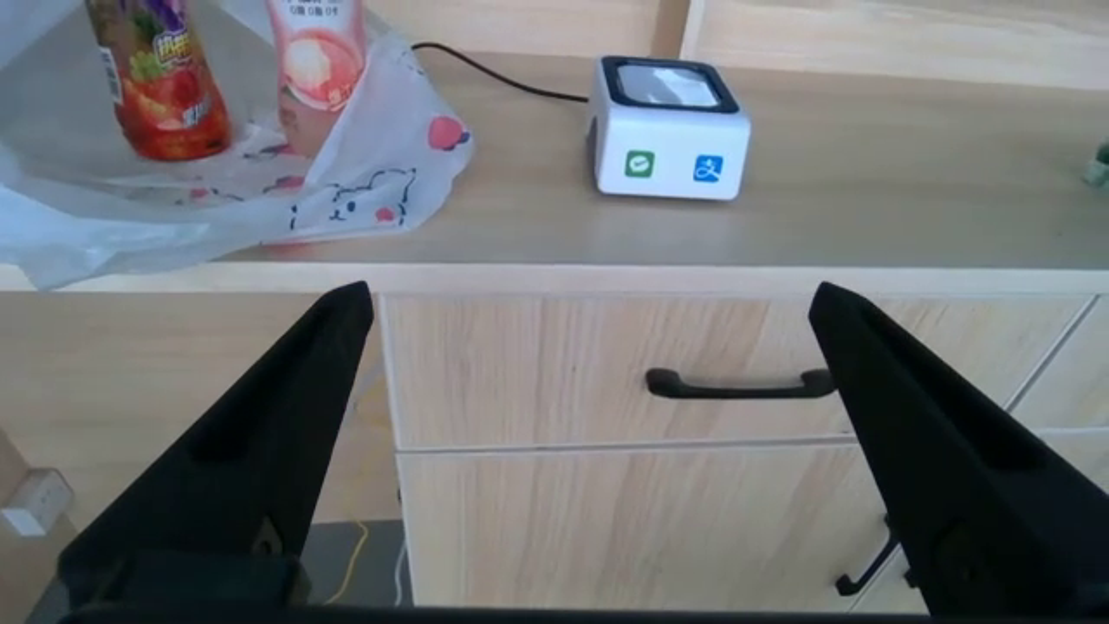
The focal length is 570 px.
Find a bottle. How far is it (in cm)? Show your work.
Position in the image: (324, 84)
Edges: (281, 79), (362, 70)
Apparent size = √((362 − 281)² + (79 − 70)²) = 81 px
Physical size ≈ 5.1 cm
Depth = focal length × physical size / apparent size = 570 × 5.1 / 81 = 35.9 cm
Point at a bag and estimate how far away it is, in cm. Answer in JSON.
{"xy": [113, 227], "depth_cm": 21.3}
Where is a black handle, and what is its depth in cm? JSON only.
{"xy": [667, 387], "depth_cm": 36.4}
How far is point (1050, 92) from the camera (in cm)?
77.5
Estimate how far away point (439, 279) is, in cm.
30.8
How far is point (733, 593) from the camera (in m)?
0.564
